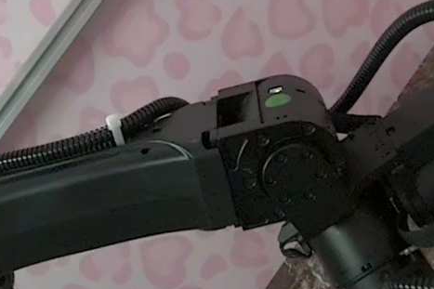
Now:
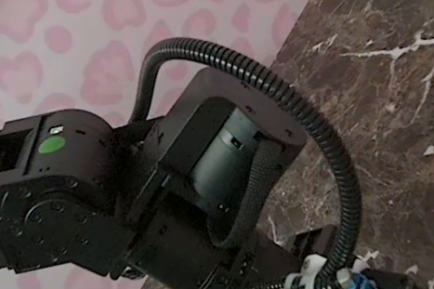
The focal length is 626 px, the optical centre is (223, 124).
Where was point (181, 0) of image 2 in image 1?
[300, 33]
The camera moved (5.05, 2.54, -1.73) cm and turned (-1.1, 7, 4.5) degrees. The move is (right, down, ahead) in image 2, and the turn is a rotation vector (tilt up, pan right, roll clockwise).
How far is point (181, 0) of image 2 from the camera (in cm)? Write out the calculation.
In image 1: (300, 33)
Lens distortion: small, but non-square pixels can throw off triangulation
Depth ≈ 88.3 cm
